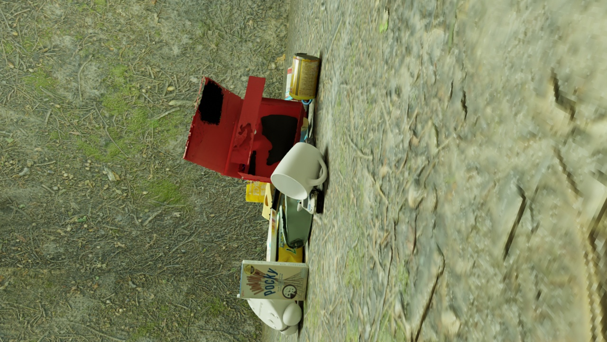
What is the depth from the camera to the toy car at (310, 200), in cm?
89.1
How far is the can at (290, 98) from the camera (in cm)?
125.8
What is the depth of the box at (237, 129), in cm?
107.7
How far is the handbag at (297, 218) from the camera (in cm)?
103.7
